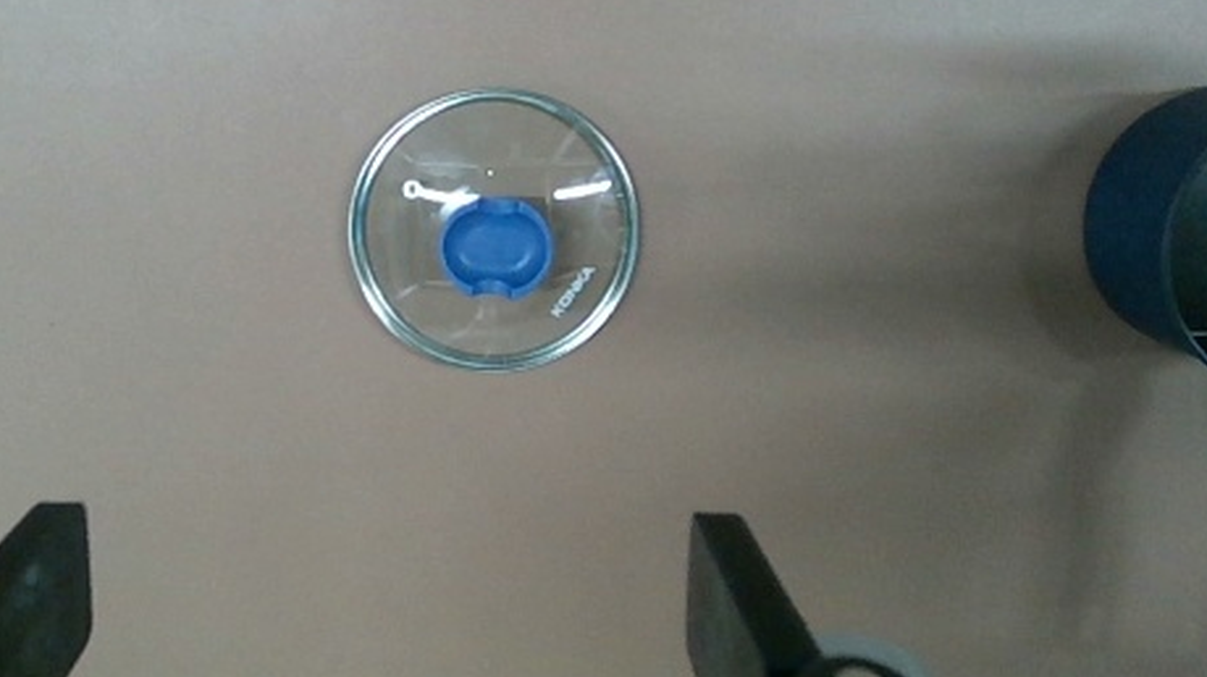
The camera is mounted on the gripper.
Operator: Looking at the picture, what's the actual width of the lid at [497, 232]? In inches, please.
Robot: 6.8 inches.
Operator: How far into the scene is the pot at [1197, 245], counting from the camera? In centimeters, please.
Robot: 59.9 centimeters.
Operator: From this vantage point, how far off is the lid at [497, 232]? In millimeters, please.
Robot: 543 millimeters.
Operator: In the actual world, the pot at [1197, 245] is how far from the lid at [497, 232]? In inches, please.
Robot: 16.7 inches.
